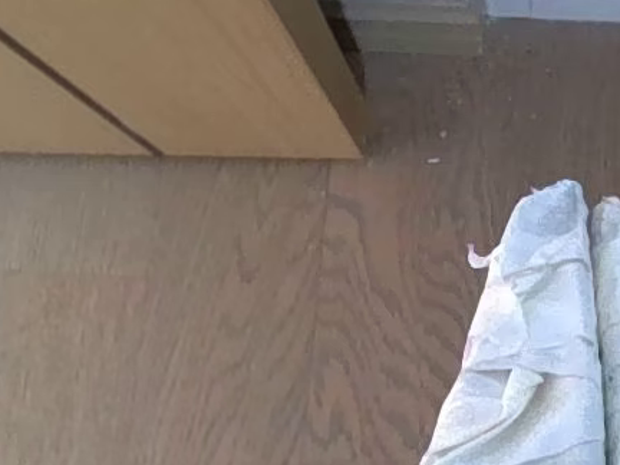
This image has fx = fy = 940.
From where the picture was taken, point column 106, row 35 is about 53 cm away.
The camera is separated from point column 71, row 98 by 64 cm.
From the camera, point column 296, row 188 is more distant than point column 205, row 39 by 22 cm.
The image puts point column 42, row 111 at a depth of 67 cm.
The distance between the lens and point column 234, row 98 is 62 cm.
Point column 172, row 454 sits 72 cm from the camera.
